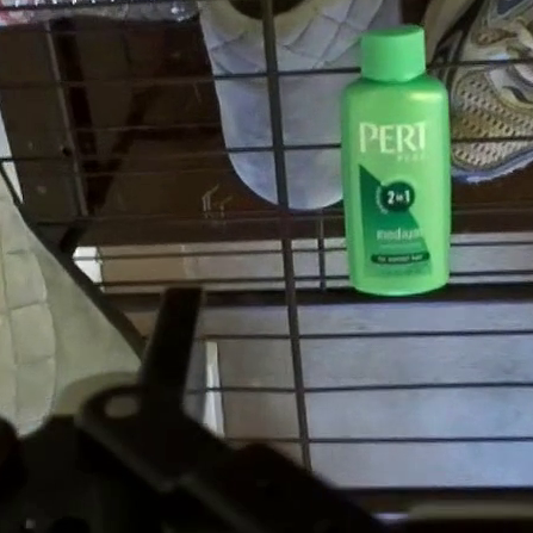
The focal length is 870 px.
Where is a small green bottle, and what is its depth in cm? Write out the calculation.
Location: (398, 208)
Opposite edges: (392, 29), (399, 295)
Size in pixels = sqrt((399 - 392)^2 + (295 - 29)^2) = 266 px
True size: about 9.9 cm
Depth = focal length * true size / size in pixels = 870 * 9.9 / 266 = 32.4 cm
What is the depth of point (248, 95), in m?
0.428
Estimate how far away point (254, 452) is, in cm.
9.7
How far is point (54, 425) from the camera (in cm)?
11.9
